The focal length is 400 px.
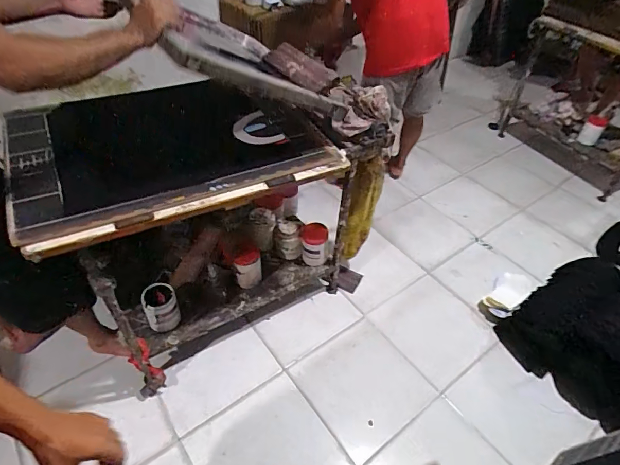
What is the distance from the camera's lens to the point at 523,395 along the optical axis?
56.55 inches

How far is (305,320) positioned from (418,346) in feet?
1.50

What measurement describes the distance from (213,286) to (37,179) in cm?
61.9

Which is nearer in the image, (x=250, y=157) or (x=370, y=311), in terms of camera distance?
(x=250, y=157)

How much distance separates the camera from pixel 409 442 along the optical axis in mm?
1301

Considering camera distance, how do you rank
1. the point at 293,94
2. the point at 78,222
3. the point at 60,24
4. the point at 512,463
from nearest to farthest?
the point at 78,222 → the point at 293,94 → the point at 60,24 → the point at 512,463

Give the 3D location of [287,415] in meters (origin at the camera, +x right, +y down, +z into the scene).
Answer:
(-0.077, 0.626, 1.360)

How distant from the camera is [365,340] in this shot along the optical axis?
157.5 cm

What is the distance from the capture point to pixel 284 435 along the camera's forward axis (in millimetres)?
1318

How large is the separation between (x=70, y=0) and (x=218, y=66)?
1.971ft

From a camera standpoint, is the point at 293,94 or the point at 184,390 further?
the point at 184,390

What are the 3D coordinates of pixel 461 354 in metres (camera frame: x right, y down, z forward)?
(0.586, 0.471, 1.543)

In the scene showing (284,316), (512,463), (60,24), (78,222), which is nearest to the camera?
(78,222)

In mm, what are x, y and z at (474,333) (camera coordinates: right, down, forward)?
(663, 408, 1610)

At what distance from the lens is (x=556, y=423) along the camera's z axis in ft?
4.51

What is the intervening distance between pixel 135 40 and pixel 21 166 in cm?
49.7

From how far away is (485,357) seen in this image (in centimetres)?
152.4

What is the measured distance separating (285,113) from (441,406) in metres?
1.14

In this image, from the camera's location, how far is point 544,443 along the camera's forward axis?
1327 millimetres

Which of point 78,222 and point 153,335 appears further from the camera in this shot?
point 153,335

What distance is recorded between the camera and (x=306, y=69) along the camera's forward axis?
1.14 meters

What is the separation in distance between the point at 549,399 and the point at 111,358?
1.60m

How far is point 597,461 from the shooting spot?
105.2cm
